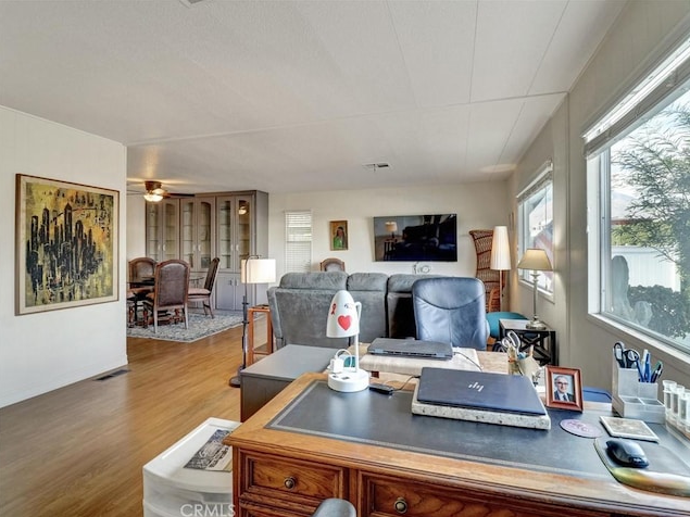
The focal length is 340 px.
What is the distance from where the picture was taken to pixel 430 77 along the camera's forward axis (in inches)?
88.1

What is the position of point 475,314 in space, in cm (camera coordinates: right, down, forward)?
(94, 41, 244)

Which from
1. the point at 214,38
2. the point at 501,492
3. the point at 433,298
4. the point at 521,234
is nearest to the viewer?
the point at 501,492

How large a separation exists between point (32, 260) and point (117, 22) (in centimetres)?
223

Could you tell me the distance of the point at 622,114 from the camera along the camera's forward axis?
1673 millimetres

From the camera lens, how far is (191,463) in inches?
52.0

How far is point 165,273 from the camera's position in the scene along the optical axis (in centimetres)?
505

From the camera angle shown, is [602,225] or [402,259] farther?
[402,259]

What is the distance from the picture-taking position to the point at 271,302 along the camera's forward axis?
3183 mm

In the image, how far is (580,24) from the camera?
1.71m

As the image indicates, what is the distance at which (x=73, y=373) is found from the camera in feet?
10.2

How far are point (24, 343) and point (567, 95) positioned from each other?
185 inches

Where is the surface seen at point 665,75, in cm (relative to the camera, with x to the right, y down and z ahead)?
(127, -73, 134)

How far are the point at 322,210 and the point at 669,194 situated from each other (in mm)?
5778

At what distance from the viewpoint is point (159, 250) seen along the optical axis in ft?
23.4

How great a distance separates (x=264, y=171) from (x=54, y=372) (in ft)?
11.0

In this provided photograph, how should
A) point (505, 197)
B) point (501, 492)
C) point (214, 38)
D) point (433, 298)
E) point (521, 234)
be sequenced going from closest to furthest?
point (501, 492), point (214, 38), point (433, 298), point (521, 234), point (505, 197)

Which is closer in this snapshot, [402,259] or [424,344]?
[424,344]

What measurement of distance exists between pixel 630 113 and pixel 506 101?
1184 mm

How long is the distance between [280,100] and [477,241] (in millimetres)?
4346

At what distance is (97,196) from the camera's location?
3.32 m

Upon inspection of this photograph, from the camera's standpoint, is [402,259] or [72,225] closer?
[72,225]

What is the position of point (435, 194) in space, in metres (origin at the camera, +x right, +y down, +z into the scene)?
(1.65, -1.17, 6.18)
